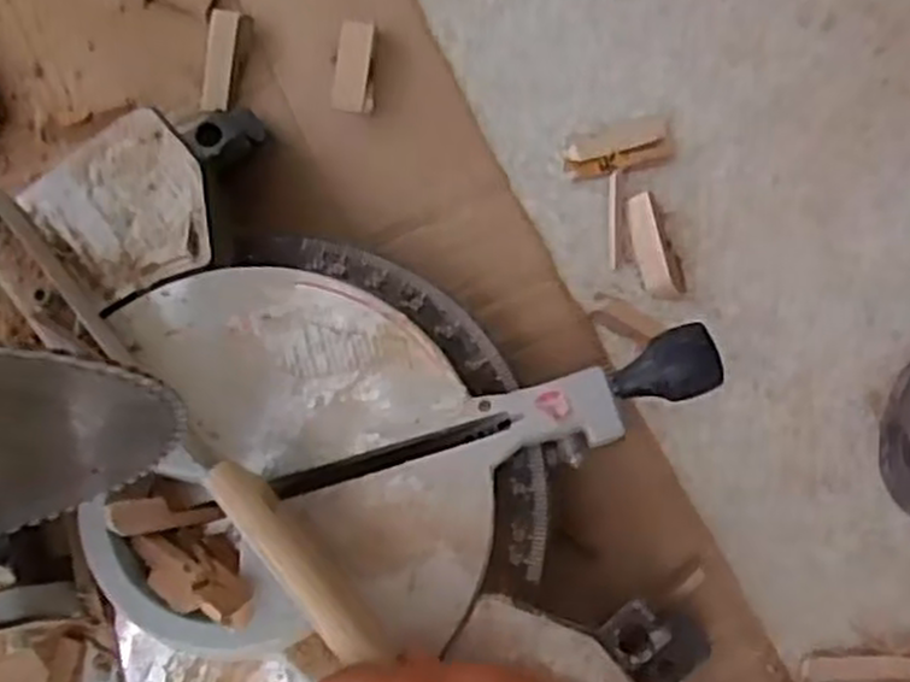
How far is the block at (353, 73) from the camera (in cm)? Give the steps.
Edge pixels: (354, 20), (351, 114)
True span: about 6.1 cm
Span in pixels = sqrt((354 - 351)^2 + (114 - 20)^2) = 94 px
Focal length: about 940 px
Distance from the camera = focal length * true span / span in pixels = 940 * 6.1 / 94 = 61.0 cm
